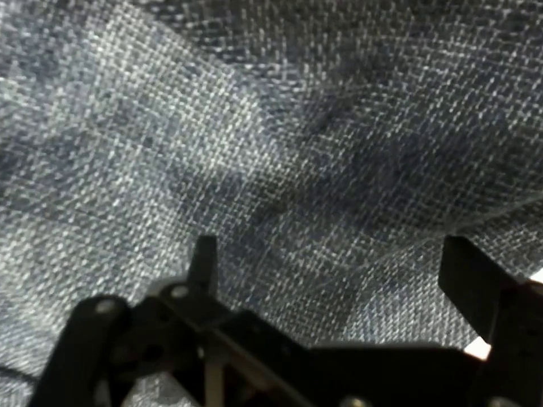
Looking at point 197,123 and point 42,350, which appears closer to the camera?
point 197,123

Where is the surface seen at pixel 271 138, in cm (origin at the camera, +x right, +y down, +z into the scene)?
(0.0, -2.6, 16.6)

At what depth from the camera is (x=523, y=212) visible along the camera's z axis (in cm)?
17.1

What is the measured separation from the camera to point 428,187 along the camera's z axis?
0.168 metres

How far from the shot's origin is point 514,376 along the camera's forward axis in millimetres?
79

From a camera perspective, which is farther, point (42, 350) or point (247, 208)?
point (42, 350)

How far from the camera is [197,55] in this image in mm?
151

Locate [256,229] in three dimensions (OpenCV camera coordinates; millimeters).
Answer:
(-7, 11, 183)

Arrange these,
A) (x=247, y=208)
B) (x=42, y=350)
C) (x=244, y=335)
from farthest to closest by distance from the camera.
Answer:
(x=42, y=350) > (x=247, y=208) > (x=244, y=335)

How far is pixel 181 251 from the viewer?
184 millimetres

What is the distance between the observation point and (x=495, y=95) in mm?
151

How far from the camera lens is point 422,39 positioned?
0.150 metres

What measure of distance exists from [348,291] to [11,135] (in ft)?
0.519

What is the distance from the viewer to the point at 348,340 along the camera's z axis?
0.217 metres

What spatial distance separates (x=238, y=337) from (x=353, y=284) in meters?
0.120

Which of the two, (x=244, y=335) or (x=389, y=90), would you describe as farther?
(x=389, y=90)

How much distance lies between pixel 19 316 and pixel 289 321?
5.48 inches

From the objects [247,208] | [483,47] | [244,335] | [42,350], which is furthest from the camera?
[42,350]

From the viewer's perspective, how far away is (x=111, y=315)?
10.1 cm

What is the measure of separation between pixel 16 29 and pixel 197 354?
0.404 feet

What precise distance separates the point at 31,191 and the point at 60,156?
0.018 metres

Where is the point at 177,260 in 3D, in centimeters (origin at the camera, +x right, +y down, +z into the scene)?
(-4.2, 2.6, 18.5)
